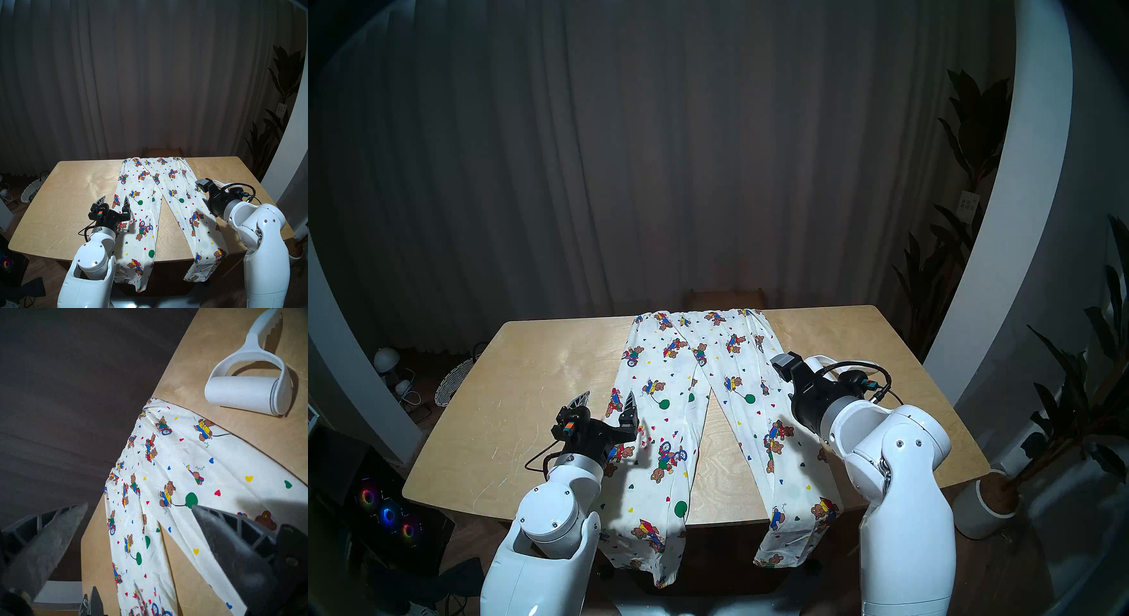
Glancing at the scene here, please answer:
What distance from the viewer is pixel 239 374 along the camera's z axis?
0.232 meters

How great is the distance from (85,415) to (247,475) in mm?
1083

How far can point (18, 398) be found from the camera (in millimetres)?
812

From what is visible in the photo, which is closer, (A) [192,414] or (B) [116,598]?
(A) [192,414]

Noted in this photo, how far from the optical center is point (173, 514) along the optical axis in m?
0.272

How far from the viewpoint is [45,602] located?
0.978 m

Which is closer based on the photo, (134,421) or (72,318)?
(72,318)

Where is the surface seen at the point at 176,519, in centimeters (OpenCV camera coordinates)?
(3.9, 9.6, 26.0)

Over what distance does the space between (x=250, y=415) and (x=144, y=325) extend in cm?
96.1

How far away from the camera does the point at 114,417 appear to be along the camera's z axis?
3.621ft

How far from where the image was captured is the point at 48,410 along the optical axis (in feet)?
3.025

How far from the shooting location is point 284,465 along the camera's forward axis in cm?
16.1

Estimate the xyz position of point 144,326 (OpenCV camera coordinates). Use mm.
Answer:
(-42, -790, 808)

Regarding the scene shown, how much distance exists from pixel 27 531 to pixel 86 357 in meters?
1.060

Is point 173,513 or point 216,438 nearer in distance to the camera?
point 216,438

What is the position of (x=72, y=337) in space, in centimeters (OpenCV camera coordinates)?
(-44.7, -70.4, 73.5)

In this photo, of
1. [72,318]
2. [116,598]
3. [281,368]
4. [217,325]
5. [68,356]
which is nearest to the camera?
[281,368]

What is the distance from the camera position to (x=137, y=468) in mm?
407

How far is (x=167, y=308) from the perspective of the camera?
30.06 inches

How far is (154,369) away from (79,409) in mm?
570

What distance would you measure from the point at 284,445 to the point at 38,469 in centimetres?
143.3

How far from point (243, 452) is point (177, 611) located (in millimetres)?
259

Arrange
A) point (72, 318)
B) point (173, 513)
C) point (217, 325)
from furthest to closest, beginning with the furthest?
point (72, 318), point (217, 325), point (173, 513)
